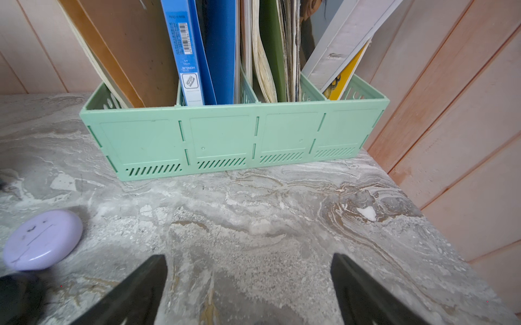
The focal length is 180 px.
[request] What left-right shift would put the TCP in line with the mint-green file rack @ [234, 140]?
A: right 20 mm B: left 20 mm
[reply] B
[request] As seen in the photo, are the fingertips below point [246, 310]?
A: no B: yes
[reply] A
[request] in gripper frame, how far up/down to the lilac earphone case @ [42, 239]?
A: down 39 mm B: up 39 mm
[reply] A
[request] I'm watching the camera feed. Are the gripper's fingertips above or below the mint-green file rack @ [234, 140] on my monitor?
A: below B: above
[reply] A
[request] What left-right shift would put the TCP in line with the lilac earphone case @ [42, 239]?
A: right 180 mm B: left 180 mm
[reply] B
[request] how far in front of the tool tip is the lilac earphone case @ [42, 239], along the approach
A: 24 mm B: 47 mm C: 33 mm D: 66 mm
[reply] B
